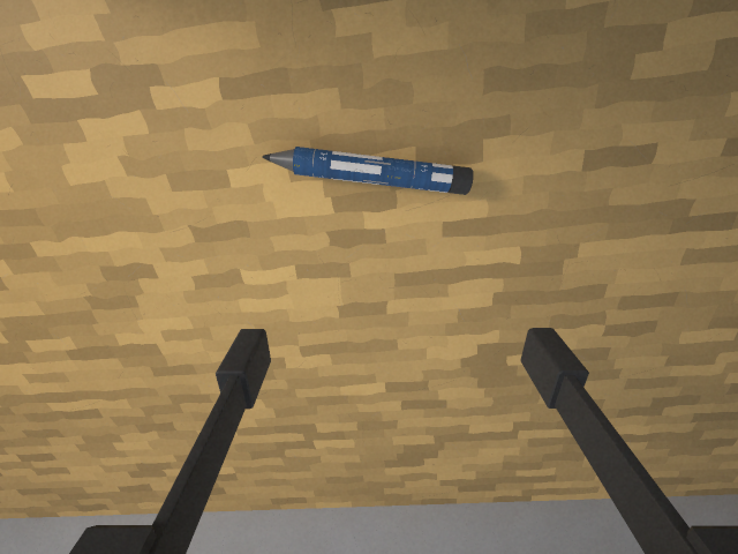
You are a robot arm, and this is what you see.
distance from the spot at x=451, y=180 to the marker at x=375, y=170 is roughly 5 cm
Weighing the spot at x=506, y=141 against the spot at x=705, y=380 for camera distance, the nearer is the spot at x=506, y=141.
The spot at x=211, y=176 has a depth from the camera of 22 cm.
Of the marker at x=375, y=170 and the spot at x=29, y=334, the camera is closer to the marker at x=375, y=170.
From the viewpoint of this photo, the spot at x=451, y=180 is 20 cm away.
